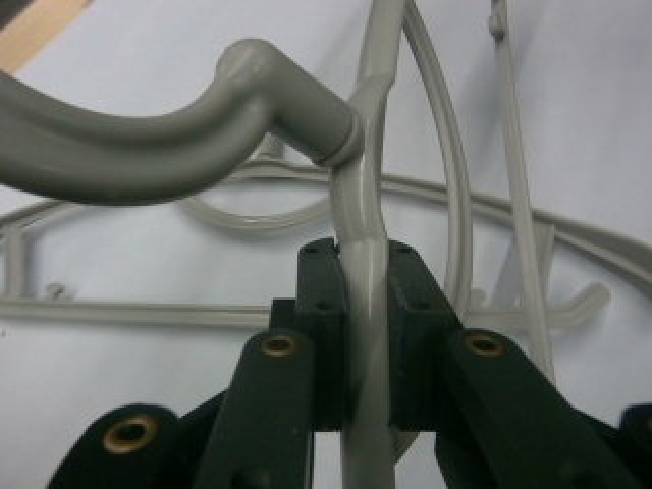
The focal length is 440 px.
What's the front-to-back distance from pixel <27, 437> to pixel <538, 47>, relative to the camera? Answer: Approx. 0.081 meters.
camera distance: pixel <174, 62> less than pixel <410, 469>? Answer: No.
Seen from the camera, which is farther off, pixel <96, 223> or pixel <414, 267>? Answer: Pixel <96, 223>.
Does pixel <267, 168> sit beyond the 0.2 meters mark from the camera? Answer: Yes.
